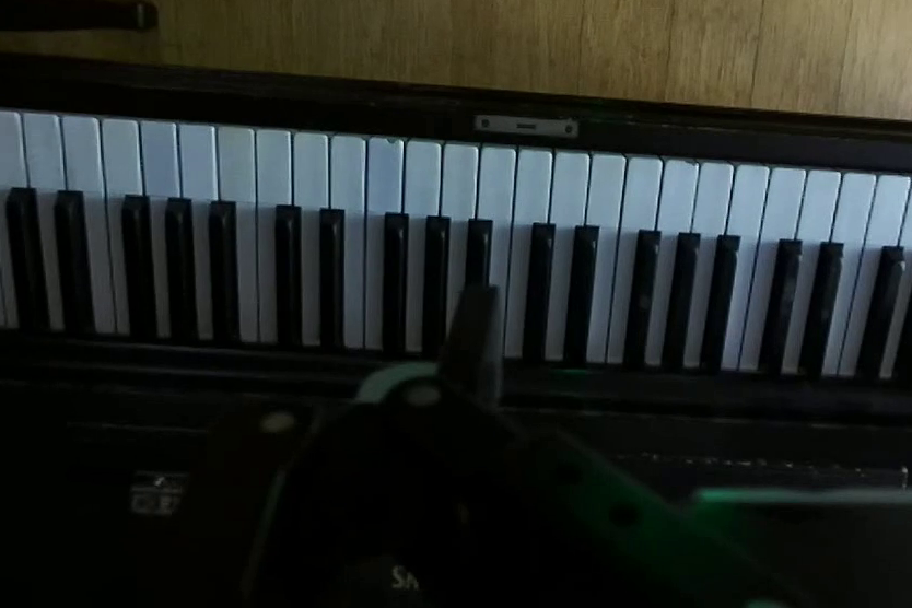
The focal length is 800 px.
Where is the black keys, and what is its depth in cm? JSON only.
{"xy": [682, 297], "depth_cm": 54.8}
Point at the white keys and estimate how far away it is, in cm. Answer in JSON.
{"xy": [571, 187], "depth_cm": 52.5}
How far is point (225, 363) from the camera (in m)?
0.55
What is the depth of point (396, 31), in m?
1.25
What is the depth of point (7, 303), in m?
0.54
